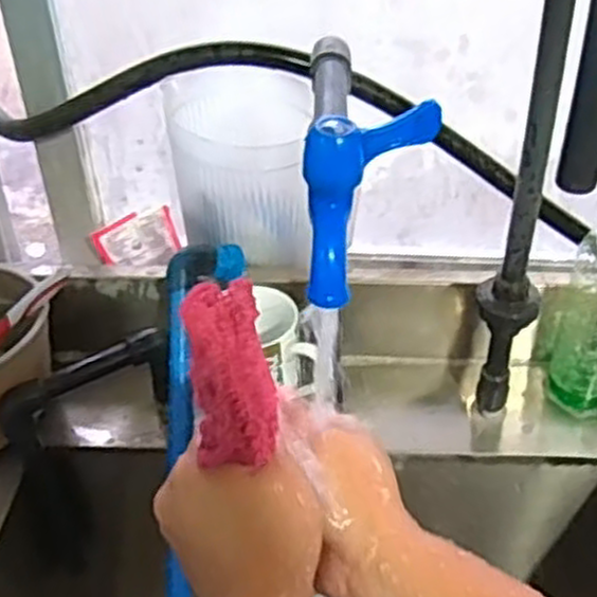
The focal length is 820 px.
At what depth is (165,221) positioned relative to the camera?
0.91 meters

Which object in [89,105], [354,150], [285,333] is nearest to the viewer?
[354,150]

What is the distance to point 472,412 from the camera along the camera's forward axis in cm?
76.5

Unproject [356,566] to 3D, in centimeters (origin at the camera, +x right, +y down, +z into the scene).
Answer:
(2.8, 13.0, 40.4)

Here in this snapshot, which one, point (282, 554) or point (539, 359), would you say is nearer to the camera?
point (282, 554)

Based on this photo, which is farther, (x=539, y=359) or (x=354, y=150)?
(x=539, y=359)

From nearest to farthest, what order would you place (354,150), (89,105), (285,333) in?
(354,150), (285,333), (89,105)

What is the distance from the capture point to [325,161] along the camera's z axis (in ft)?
1.26

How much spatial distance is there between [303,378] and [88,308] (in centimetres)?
34.6

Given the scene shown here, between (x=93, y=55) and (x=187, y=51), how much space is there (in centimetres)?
10.6

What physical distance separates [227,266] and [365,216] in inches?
8.29

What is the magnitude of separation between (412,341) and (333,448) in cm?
44.7

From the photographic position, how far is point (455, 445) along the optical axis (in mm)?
778

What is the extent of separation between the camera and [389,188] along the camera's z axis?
2.833 ft

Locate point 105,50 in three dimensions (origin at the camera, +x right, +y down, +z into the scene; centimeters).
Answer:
(-18.4, -23.8, 79.5)

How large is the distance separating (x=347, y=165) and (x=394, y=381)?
44.8cm

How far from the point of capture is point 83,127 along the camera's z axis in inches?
33.31

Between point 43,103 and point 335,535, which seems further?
point 43,103

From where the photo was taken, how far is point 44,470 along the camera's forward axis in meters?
0.75

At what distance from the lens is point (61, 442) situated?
0.77 metres

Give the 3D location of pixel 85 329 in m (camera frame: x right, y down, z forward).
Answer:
(-0.244, 0.035, 0.972)

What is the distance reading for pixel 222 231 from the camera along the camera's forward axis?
0.77 meters

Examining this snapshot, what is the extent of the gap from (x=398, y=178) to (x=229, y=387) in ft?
1.71
